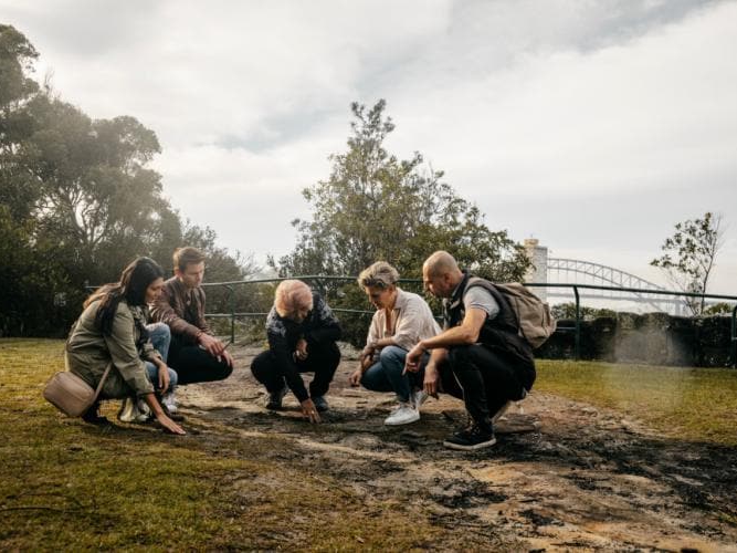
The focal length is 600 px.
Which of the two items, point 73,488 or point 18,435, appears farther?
point 18,435

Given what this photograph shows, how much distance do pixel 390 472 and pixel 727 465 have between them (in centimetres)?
197

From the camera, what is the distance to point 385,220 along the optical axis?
56.0 ft

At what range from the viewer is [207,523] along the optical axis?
2250mm

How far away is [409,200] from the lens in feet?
56.9

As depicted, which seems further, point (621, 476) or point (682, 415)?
point (682, 415)

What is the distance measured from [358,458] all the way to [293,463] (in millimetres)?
394

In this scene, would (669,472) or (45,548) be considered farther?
(669,472)

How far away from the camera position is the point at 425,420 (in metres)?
4.53

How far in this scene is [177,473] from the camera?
280 cm

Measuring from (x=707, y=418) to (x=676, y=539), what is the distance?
2859 mm

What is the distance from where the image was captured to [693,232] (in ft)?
56.8

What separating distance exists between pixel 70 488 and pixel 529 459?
237cm

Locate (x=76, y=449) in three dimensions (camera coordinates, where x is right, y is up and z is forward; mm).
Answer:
(-1544, -915, 3175)

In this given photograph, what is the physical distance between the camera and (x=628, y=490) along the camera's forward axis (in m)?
2.92

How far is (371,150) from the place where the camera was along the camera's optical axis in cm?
1898

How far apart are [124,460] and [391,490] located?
4.37ft

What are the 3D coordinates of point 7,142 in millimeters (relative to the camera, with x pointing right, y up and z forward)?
(-13869, 5153, 23025)

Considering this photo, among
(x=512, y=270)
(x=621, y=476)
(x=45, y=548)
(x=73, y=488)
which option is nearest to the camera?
(x=45, y=548)

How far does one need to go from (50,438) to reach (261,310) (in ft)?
47.0

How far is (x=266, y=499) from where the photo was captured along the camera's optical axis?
2.56 meters

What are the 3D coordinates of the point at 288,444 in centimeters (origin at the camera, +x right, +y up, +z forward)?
(-49, -102, 366)

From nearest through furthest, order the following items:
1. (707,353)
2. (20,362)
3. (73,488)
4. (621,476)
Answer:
1. (73,488)
2. (621,476)
3. (20,362)
4. (707,353)
